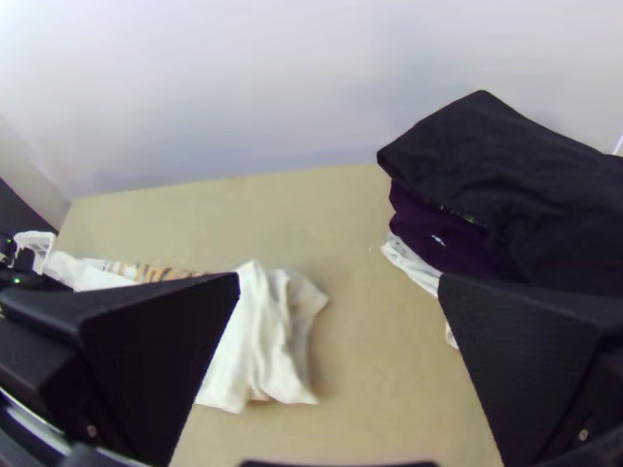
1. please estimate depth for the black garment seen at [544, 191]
23.9 cm
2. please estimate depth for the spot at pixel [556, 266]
21.6 cm
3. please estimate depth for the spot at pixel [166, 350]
6.7 cm
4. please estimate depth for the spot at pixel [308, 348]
40.4 cm
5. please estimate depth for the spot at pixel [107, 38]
45.9 cm
